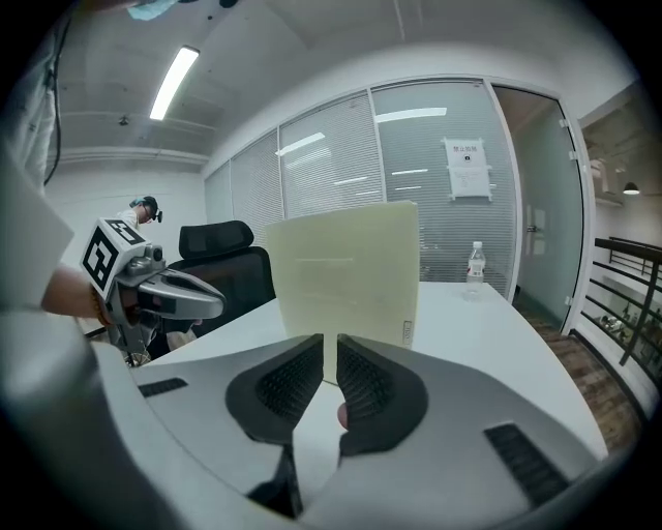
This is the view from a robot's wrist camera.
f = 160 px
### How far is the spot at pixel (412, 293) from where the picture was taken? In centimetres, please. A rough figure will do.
18 cm

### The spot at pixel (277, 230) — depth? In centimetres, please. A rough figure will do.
23 cm

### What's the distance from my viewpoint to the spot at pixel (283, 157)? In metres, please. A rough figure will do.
1.55 m

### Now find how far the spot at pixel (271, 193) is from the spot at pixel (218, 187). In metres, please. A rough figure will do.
1.47 m

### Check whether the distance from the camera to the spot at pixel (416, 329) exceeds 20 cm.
Yes

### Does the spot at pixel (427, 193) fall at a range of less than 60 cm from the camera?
No

